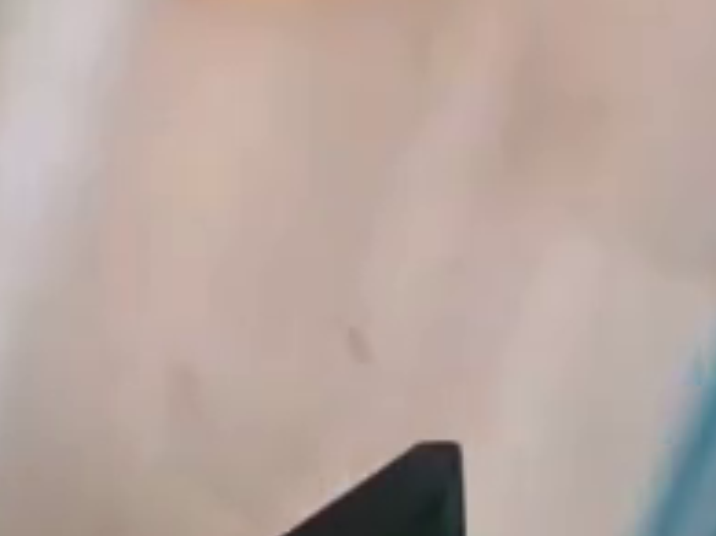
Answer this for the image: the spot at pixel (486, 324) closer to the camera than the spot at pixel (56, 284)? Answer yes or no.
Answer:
Yes
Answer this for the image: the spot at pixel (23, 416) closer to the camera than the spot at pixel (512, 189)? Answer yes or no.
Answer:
No
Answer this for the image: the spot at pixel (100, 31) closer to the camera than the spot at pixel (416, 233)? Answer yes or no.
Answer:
No
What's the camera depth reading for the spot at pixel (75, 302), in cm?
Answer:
Approximately 34.5cm
